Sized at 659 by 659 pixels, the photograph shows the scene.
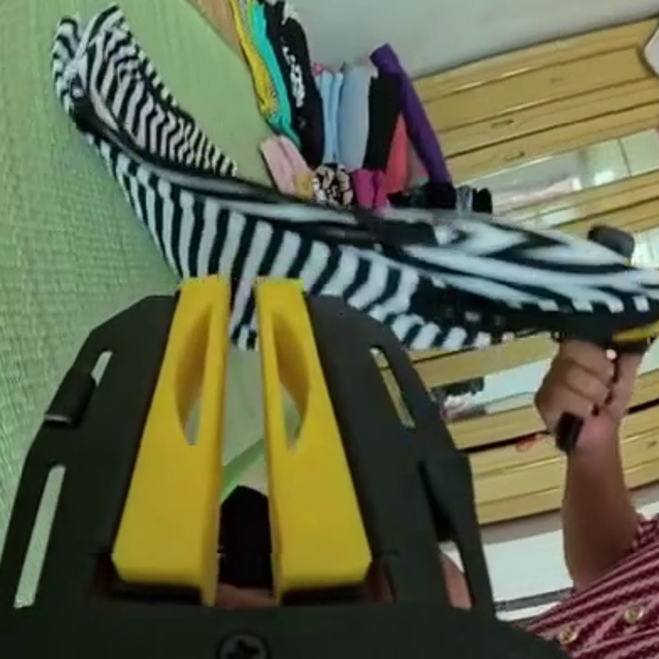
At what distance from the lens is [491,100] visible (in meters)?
1.63

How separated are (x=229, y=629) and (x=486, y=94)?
1938mm

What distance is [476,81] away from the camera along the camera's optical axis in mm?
1645

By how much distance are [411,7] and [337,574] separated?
1500 millimetres

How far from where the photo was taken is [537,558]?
65.41 inches

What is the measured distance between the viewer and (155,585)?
61 millimetres

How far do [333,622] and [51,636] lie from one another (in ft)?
0.12

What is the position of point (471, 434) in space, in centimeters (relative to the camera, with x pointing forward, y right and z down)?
(175.9, 54.7, 39.8)

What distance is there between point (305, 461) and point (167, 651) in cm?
3.9

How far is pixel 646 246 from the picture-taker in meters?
1.55

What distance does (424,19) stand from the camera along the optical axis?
1.26m

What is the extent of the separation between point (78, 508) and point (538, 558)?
2.02 m

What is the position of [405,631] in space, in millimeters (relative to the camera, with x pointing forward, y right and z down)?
(53, 11, 38)

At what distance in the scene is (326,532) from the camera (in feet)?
0.23

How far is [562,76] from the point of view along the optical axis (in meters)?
1.56

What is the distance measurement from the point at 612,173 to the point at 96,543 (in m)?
1.96

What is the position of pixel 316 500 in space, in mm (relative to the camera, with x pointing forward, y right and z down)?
(74, -1, 27)

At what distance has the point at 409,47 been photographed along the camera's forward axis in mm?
1412
